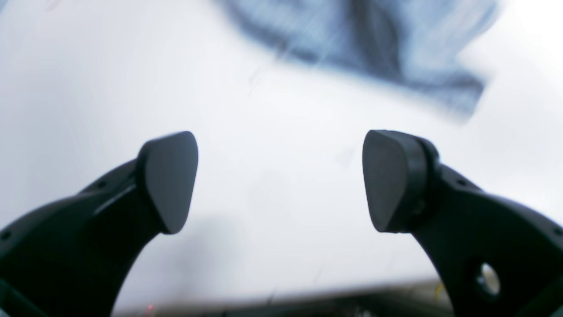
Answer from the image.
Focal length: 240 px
Query: From where the camera is, is the point at (290, 18) the more distant one compared to the point at (427, 231)?
Result: Yes
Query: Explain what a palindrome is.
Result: A palindrome is a word or phrase that reads the same forwards and backwards, such as "level".
Query: how far away is the spot at (373, 44) from the point at (266, 18)
Measure in cm.
Result: ~12.4 cm
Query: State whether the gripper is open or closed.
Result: The gripper is open, with a wide gap between its two fingers.
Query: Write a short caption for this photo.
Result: Robot gripper above a white surface with blue-grey fabric
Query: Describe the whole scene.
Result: Two black gripper fingers reach in from the left and right over a plain white surface. A crumpled blue-grey piece of fabric lies at the top, partly out of view. The picture is blurry, and a dark strip with a few indistinct things runs along the bottom edge.
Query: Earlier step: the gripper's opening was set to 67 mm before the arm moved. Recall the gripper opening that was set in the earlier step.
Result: The gripper opening was set to 67 mm.
Query: Straight-line distance, the point at (290, 18) to the point at (396, 59)? Measure in cm.
Result: ~12.6 cm
